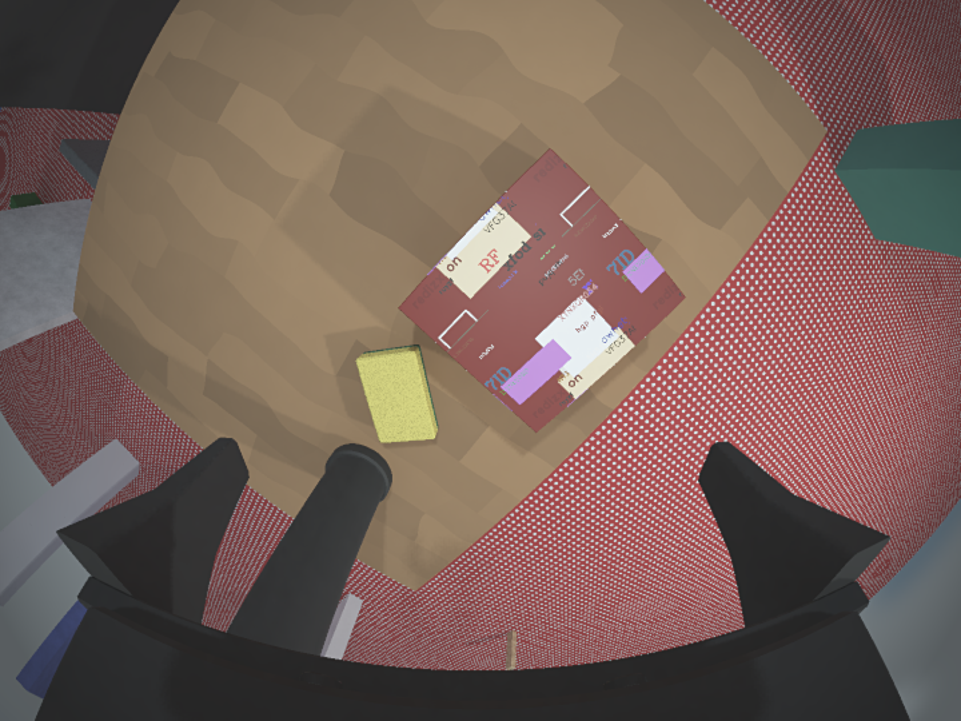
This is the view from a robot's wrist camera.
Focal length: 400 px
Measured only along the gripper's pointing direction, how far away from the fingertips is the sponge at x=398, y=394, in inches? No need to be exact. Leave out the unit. 12
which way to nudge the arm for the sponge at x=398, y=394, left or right left
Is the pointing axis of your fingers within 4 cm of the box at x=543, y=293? no
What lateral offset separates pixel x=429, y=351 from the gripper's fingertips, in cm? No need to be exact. left: 5
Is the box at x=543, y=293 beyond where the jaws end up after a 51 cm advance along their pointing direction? no
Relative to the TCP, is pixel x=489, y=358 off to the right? yes
